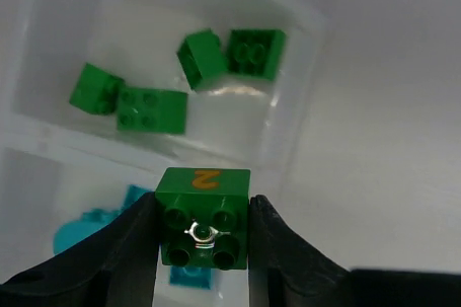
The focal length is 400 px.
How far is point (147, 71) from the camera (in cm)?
29.9
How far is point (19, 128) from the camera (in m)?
0.238
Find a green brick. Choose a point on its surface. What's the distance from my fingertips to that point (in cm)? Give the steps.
Where the fingertips would meet: at (200, 203), depth ~ 14.9 cm
Green brick: at (206, 198), depth ~ 12.9 cm
Ahead = object depth - fingertip depth = 12.9 - 14.9 = -2.0 cm
Right of the fingertips ~ 0.3 cm
Down from the fingertips ~ -0.4 cm
Distance = sqrt(ahead**2 + right**2 + down**2) = sqrt((-2.0)**2 + 0.3**2 + (-0.4)**2) = 2.1 cm
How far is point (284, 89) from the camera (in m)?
0.252
